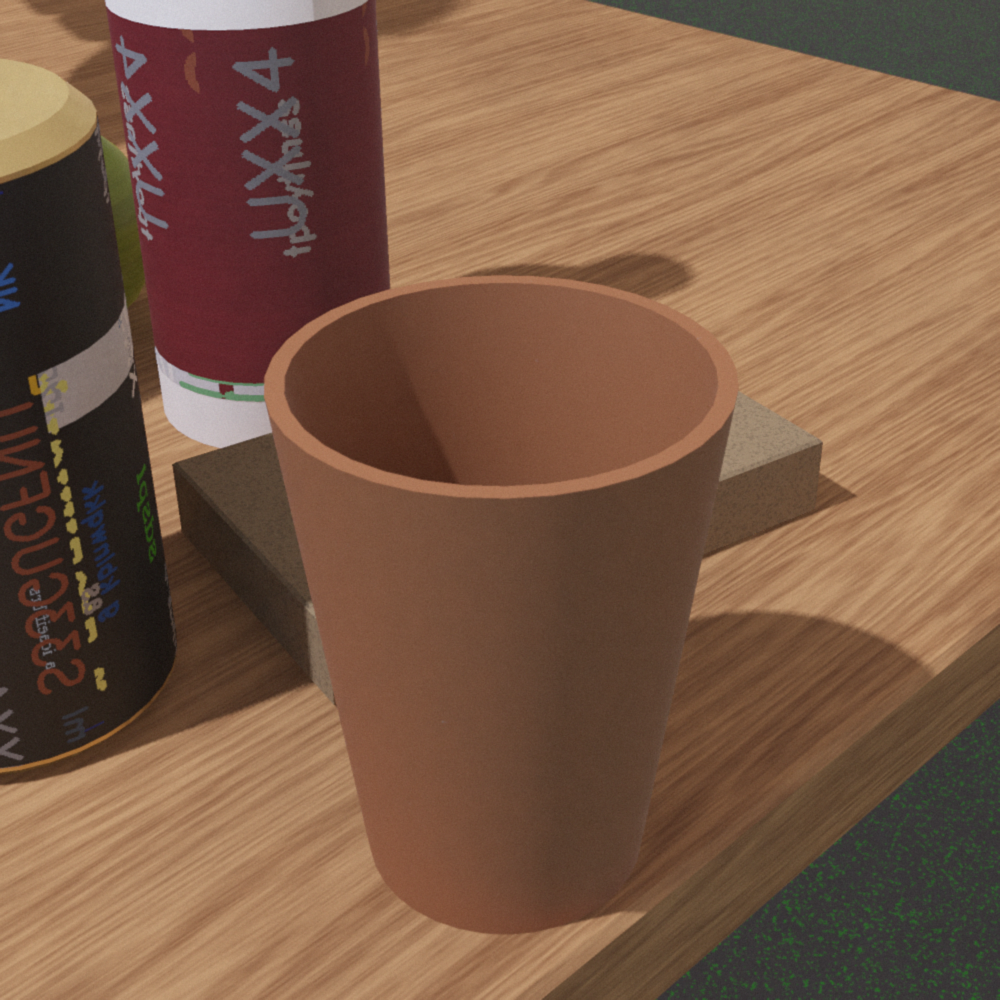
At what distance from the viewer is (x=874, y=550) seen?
0.359m

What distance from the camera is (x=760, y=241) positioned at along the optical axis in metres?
0.513

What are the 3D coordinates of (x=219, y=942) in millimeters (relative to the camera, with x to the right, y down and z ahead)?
(-48, 75, 261)

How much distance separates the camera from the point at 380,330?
256mm

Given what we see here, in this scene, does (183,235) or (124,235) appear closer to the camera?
(183,235)

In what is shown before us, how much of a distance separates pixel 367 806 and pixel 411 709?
0.037 metres

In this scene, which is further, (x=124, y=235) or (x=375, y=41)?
(x=124, y=235)

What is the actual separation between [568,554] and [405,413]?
0.211 feet

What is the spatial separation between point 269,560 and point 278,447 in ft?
0.330

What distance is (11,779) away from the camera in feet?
0.969

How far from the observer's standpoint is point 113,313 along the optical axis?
10.69 inches

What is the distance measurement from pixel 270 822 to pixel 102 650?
4.5 centimetres

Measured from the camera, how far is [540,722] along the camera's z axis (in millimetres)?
230

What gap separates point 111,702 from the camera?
29.7cm

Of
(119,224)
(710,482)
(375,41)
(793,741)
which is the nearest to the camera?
(710,482)

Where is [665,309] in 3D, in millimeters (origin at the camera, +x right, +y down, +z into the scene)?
(27, -31, 250)

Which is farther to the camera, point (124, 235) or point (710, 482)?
point (124, 235)

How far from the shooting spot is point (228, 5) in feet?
1.110

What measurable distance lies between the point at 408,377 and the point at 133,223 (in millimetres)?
199

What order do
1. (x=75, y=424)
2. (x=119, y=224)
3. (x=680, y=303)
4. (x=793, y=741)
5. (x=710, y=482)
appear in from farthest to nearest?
(x=680, y=303) → (x=119, y=224) → (x=793, y=741) → (x=75, y=424) → (x=710, y=482)

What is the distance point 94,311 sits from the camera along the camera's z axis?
10.40 inches

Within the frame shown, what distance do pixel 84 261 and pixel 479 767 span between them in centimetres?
10.8

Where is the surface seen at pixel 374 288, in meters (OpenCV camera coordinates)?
(-0.032, -0.054, 0.395)
